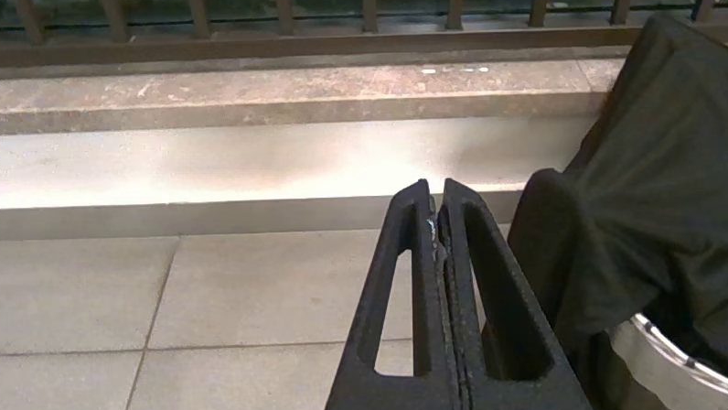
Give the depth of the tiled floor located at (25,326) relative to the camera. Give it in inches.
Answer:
Looks like 39in.
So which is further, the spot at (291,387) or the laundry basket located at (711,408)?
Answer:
The spot at (291,387) is more distant.
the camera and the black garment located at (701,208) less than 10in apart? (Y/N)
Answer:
N.
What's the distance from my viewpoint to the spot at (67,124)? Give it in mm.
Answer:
It's about 933mm away.
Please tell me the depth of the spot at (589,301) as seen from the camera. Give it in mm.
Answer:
It's 528mm away.
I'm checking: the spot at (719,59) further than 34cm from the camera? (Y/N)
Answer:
Y.
